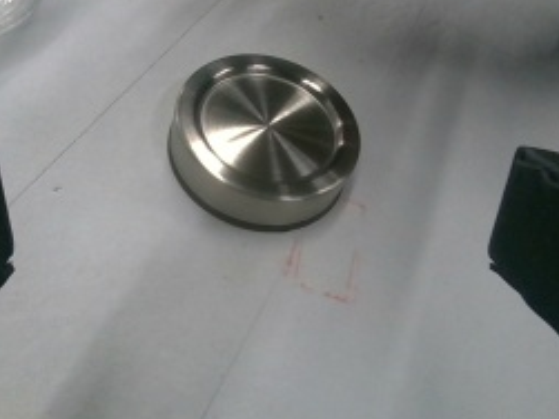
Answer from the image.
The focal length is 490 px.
[INFO] the point at x=453, y=215 distance from lens: 210 millimetres.
[INFO] which farther the point at x=377, y=335 vs the point at x=401, y=181: The point at x=401, y=181.
[INFO] est. distance the point at x=81, y=94 to the point at x=317, y=190: 102 millimetres.
[INFO] camera-to-point at x=232, y=123 distance: 179 millimetres.
